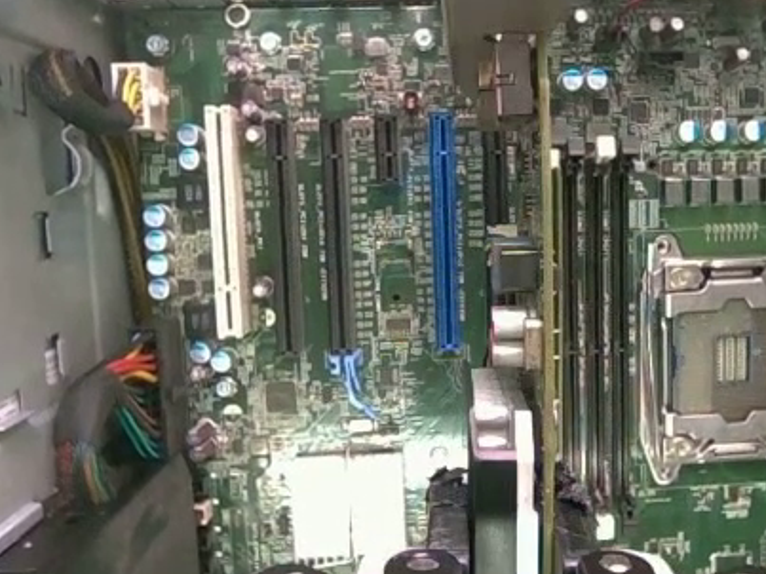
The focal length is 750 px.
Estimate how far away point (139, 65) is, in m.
0.259
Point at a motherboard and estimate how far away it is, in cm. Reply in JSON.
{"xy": [329, 192], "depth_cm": 28.5}
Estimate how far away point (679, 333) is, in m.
0.301
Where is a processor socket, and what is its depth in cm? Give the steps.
Pixel: (730, 325)
Edges: (729, 259), (729, 459)
Size in the image = 459 - 259 = 200 px
True size ≈ 8.3 cm
Distance = focal length · true size / size in the image = 750 · 8.3 / 200 = 31.1 cm
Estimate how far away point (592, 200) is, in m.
0.293
